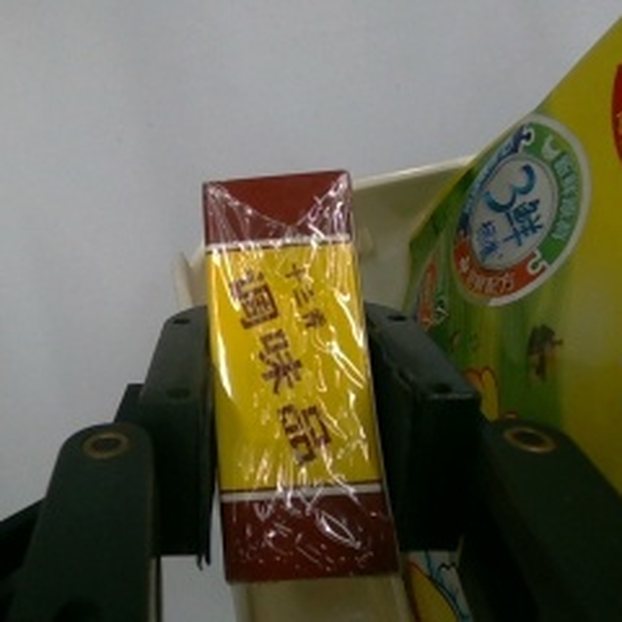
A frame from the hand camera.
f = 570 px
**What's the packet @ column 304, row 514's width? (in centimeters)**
2.4

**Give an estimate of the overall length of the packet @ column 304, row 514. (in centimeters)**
6.3

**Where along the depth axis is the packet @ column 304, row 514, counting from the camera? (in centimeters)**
8.2

